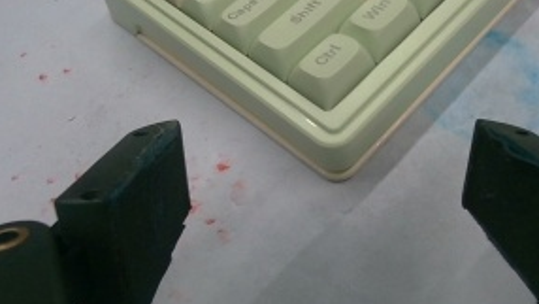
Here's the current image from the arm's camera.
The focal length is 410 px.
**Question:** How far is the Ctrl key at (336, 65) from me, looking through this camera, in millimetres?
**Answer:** 122 mm

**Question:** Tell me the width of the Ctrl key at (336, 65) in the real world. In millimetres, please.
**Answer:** 22 mm

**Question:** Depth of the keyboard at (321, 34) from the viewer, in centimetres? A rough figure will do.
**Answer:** 13 cm

